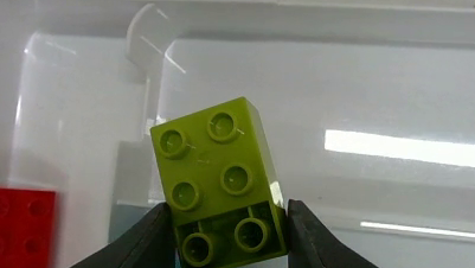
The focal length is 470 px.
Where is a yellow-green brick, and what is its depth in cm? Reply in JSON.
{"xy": [224, 198], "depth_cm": 13.2}
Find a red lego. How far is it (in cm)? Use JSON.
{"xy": [13, 219], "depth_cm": 19.9}
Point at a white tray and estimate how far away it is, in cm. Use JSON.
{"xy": [65, 71], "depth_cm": 22.7}
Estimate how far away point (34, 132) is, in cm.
22.7
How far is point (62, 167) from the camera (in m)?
0.22
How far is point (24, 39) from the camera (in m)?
0.23
